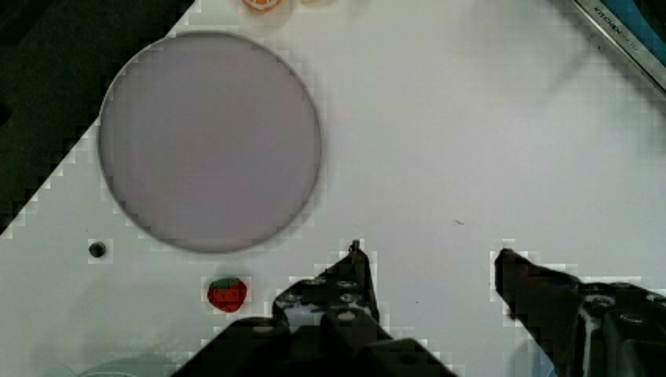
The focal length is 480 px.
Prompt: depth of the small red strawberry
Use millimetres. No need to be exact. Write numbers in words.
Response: five hundred three millimetres

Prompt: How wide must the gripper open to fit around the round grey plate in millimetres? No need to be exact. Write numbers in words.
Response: two hundred nineteen millimetres

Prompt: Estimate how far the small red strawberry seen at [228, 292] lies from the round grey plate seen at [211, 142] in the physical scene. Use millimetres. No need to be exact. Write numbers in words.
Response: one hundred fifty-seven millimetres

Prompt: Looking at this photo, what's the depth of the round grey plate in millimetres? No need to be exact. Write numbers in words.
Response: four hundred ninety-one millimetres

